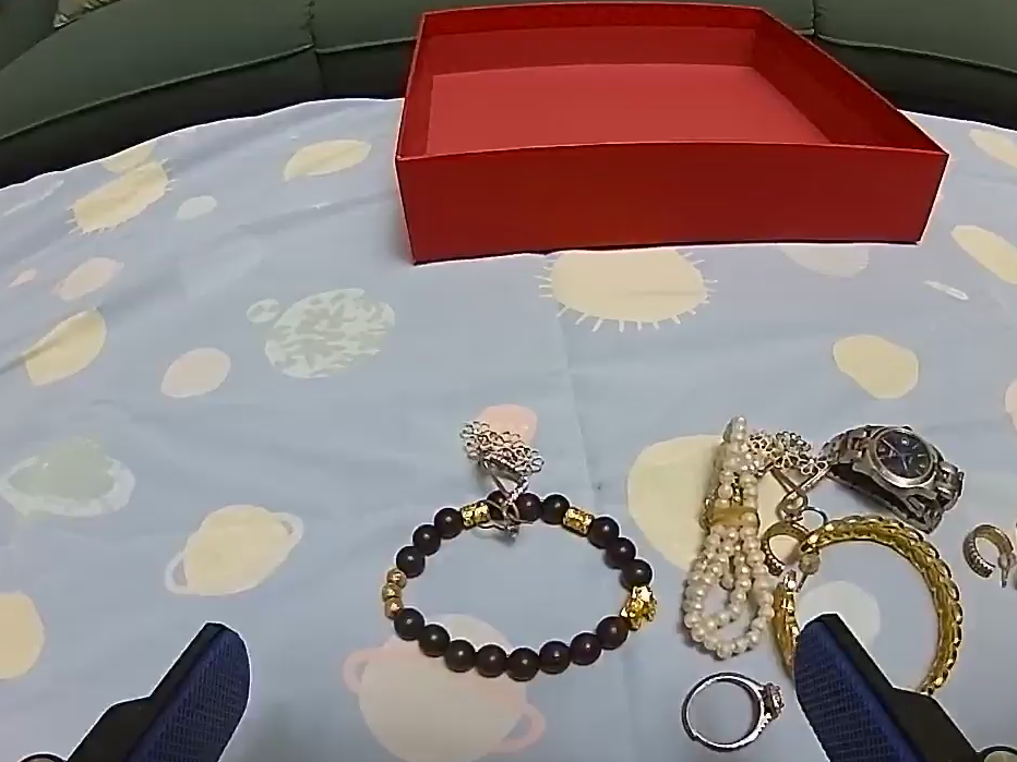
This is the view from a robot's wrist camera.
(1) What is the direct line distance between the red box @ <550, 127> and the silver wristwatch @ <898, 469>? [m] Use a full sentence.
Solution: From the red box @ <550, 127> to the silver wristwatch @ <898, 469> it is 0.28 meters.
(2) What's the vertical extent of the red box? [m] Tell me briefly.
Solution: The red box rises 0.05 meters from the table.
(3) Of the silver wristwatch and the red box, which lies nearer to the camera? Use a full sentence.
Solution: Checking the silver wristwatch against the red box, the one with less depth is the silver wristwatch.
